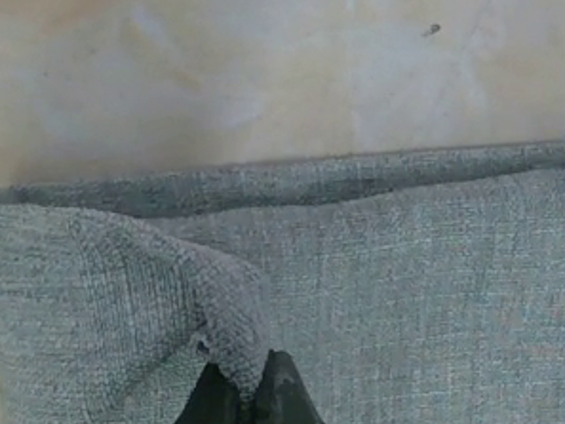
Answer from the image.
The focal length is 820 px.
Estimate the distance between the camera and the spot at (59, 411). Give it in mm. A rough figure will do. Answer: 163 mm
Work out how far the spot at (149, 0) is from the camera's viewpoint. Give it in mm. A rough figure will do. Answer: 162 mm
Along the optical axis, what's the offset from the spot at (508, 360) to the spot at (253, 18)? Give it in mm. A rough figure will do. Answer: -26 mm
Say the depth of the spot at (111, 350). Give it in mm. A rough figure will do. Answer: 159 mm
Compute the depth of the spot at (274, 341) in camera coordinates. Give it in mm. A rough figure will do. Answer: 175 mm
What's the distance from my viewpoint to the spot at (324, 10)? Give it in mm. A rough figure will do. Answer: 172 mm
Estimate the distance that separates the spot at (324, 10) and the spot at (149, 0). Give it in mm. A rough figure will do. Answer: 36 mm
